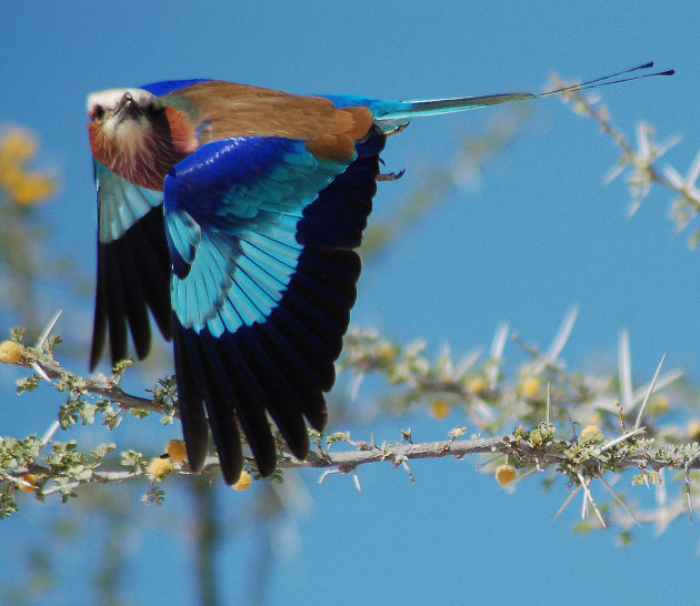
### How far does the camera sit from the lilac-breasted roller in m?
0.737 meters

